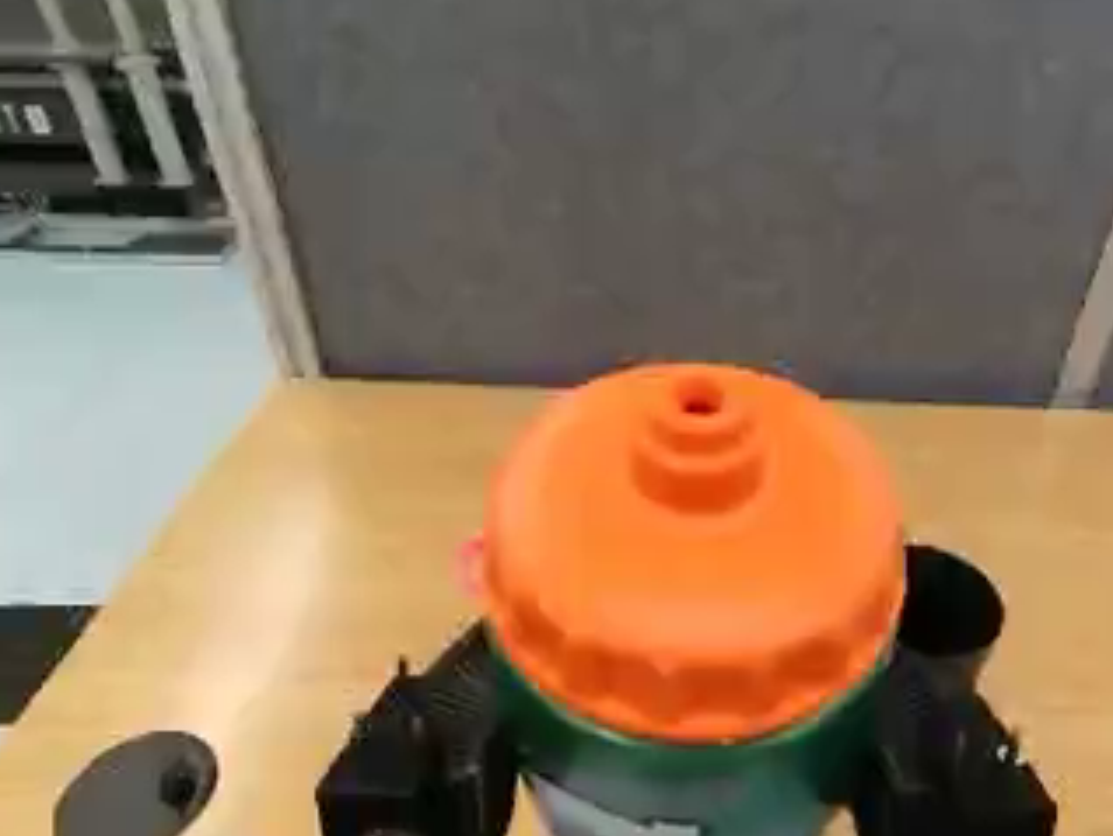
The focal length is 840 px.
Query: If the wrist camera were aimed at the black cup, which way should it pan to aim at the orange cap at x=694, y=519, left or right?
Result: Left.
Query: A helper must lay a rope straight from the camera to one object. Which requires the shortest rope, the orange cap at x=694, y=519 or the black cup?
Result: The orange cap.
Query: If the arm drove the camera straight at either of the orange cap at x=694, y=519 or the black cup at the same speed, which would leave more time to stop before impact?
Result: The black cup.
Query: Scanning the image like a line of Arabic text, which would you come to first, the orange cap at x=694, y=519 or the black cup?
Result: The black cup.
